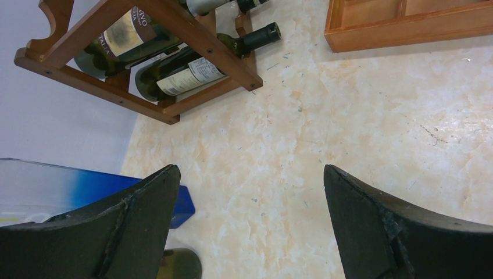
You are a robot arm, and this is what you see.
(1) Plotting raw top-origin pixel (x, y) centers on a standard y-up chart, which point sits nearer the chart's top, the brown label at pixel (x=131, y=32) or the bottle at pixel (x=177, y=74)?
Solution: the bottle
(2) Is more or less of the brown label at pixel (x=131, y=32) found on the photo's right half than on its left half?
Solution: less
